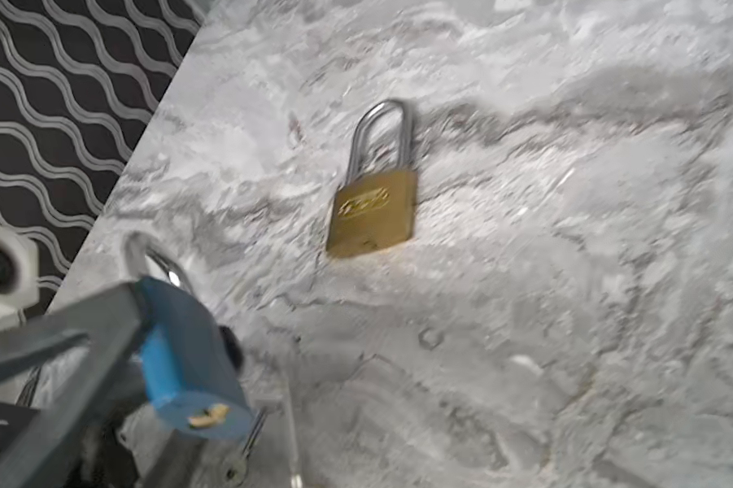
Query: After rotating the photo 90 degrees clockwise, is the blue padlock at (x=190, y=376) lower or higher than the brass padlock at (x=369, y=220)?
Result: Higher
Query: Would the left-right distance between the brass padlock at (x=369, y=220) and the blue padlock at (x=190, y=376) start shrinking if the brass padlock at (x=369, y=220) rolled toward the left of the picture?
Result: Yes
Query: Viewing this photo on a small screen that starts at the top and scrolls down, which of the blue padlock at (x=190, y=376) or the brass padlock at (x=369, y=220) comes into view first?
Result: The brass padlock
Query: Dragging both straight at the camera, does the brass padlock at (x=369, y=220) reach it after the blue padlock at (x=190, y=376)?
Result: Yes
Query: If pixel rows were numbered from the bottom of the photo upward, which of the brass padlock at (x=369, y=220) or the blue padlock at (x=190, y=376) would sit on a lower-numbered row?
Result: The blue padlock
